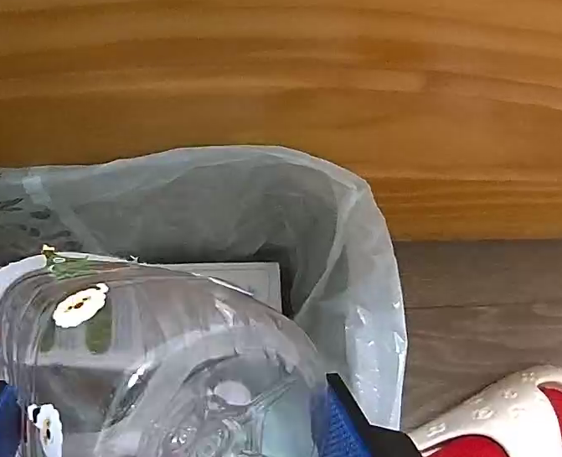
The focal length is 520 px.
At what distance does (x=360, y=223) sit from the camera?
257 millimetres

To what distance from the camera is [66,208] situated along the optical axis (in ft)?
0.91

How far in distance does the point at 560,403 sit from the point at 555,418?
0.02 metres

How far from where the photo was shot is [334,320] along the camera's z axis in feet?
0.84

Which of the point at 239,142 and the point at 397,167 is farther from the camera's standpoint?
the point at 397,167

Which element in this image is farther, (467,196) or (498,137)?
(467,196)

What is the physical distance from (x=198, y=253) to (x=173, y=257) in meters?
0.02

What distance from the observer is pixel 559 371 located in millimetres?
434

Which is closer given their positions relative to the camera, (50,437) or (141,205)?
(50,437)

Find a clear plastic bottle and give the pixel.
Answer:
[171, 408]

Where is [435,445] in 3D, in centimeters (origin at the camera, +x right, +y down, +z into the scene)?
(13.6, 17.4, 39.4)

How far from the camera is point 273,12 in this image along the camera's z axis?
0.596 ft

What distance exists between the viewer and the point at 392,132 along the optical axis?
0.878 ft

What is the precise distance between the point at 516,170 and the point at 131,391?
299mm

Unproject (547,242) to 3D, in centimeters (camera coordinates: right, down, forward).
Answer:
(28.5, 1.1, 49.9)

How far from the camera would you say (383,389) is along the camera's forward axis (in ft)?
0.77

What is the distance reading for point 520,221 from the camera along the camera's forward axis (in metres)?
0.40

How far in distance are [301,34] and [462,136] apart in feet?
0.42
